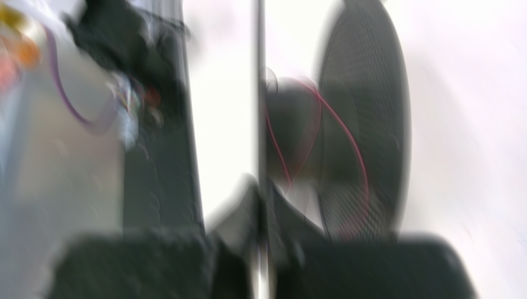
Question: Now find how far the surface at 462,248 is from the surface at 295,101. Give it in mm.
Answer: 202 millimetres

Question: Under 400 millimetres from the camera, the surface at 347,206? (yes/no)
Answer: yes

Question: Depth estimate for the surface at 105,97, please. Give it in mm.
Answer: 507 millimetres

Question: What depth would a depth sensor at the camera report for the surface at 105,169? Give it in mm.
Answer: 440 millimetres

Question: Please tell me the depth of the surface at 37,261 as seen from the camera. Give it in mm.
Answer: 428 millimetres

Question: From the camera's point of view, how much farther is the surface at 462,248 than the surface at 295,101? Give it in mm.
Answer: 53 millimetres

